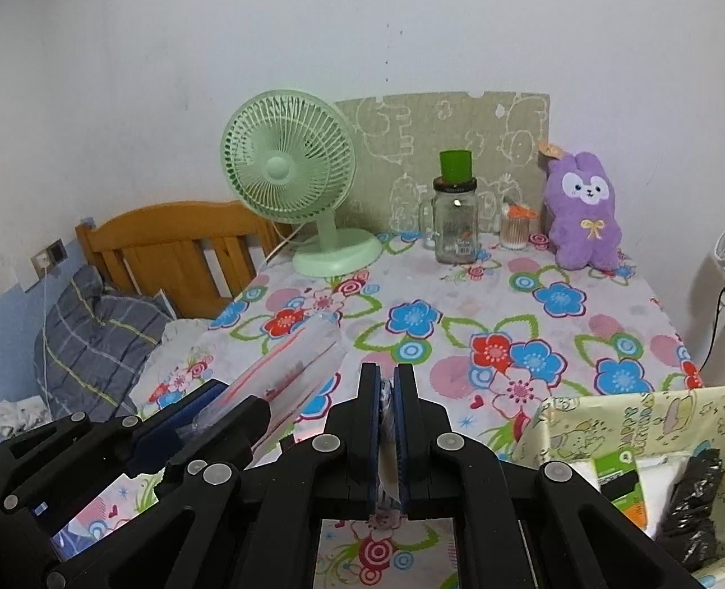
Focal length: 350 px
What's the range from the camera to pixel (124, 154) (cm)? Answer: Roughly 78.3 cm from the viewpoint.
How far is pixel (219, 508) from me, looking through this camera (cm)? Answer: Depth: 5.7 cm.
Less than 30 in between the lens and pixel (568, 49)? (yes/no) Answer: yes
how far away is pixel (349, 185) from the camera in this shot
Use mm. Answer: The depth is 494 mm.
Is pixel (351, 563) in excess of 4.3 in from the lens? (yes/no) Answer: yes
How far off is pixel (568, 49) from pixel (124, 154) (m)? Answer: Straight line: 1.135 m.
